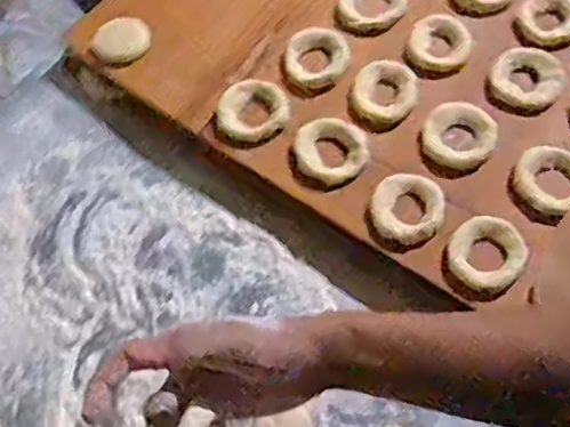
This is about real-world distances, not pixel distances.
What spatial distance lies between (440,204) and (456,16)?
223 mm

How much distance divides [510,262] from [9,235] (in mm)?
443

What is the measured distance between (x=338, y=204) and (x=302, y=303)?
9.1cm

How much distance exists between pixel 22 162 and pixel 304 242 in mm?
289

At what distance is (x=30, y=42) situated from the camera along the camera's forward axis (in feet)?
6.021

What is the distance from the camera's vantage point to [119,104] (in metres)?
0.711

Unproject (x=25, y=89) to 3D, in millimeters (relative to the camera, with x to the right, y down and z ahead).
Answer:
(-272, -130, 755)

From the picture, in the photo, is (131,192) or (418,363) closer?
(418,363)

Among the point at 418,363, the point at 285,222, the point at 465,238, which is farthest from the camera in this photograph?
the point at 285,222

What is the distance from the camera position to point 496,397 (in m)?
0.460

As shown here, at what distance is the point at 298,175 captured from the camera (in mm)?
639

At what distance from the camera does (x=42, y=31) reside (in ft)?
6.115

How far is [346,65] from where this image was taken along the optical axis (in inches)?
27.15

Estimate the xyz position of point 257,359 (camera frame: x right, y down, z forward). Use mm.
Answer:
(-16, 85, 418)

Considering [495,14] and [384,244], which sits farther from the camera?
[495,14]

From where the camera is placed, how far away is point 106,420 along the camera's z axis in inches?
22.81

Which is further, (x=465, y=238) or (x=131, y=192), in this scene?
(x=131, y=192)

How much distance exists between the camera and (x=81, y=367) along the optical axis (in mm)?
602

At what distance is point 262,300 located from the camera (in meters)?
0.627

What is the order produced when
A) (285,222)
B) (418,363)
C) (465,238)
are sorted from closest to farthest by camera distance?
(418,363), (465,238), (285,222)

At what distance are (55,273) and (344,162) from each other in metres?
0.277

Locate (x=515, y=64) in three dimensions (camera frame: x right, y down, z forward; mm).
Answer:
(218, -141, 678)

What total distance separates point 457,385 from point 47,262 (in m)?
0.384
